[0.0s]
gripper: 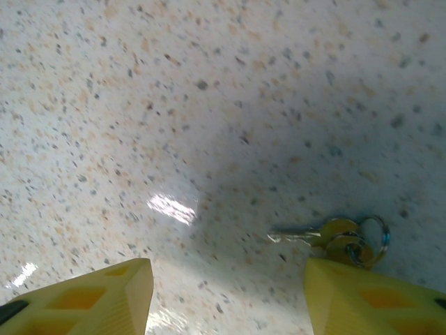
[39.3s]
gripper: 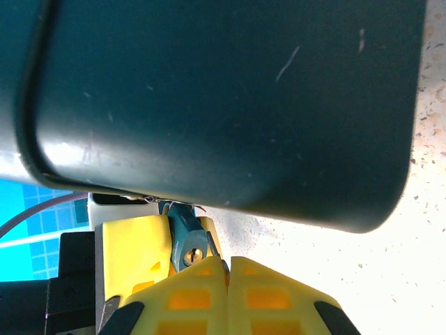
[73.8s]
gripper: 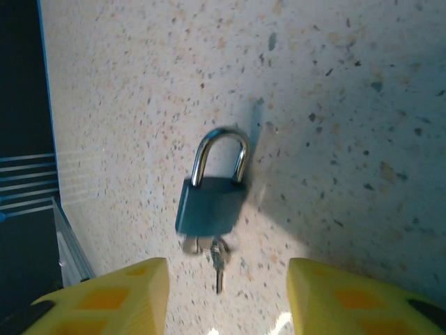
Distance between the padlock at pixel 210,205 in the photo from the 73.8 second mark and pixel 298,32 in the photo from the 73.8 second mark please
Just about 6.6 cm.
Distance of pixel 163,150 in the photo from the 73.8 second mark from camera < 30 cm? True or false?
true
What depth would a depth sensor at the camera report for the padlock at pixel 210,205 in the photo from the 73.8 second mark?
Its depth is about 10.4 cm.
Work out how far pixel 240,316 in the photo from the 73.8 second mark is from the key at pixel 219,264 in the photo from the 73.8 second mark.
roughly 2.6 cm
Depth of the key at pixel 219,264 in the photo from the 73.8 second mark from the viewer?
The camera is 13.2 cm from the key at pixel 219,264 in the photo from the 73.8 second mark.
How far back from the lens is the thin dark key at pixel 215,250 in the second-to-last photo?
The camera is 13.2 cm from the thin dark key at pixel 215,250 in the second-to-last photo.
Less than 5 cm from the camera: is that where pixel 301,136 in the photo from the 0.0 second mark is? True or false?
false
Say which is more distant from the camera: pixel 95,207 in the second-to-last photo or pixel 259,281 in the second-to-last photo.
It's pixel 95,207 in the second-to-last photo.
